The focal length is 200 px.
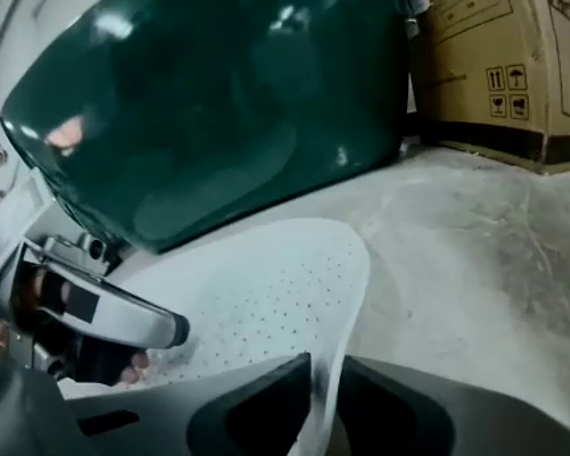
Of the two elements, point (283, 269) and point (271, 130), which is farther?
point (271, 130)

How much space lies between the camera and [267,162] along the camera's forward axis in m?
0.397

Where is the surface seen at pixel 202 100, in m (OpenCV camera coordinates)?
(-0.148, -0.222, 0.326)

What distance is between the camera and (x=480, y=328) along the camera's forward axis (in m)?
0.074

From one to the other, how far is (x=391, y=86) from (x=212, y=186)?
1.345 ft

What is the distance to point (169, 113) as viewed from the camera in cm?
33.0

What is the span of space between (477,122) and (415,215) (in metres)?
0.351

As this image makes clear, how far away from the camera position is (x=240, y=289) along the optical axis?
7.50 inches

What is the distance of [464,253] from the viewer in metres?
0.128

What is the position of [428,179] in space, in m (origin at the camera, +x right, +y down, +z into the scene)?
(0.243, -0.094, 0.293)

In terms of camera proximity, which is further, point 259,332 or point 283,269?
point 283,269

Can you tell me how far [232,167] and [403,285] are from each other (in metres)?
0.365

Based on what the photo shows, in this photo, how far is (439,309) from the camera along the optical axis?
0.326 ft

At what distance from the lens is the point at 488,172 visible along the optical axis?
0.239 metres

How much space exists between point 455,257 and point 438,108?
0.549 meters

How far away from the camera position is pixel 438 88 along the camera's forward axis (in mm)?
393

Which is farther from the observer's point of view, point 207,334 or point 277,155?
point 277,155

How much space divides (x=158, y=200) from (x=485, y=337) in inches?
21.13

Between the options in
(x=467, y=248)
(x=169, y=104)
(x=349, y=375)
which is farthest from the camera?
(x=169, y=104)

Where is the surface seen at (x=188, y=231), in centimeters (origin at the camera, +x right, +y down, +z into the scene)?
(-22.9, 0.3, 47.2)

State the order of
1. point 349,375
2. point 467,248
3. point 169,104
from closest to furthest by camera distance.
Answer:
point 349,375
point 467,248
point 169,104

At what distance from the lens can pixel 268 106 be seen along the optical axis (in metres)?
0.342

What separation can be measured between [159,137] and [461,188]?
0.511 metres
